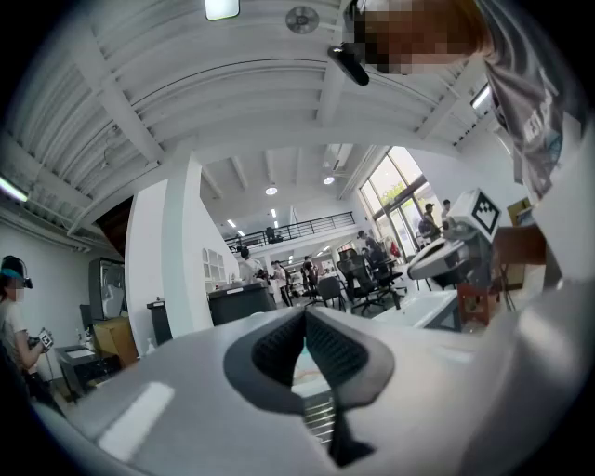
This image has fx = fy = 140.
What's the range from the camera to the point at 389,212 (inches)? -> approx. 208 in
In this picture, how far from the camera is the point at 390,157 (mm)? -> approx. 4309 mm
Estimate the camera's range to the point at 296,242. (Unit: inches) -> approx. 243 in
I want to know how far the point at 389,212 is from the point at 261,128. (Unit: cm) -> approx. 578 cm
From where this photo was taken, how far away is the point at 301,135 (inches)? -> approx. 53 in
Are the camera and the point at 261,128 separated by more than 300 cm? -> no
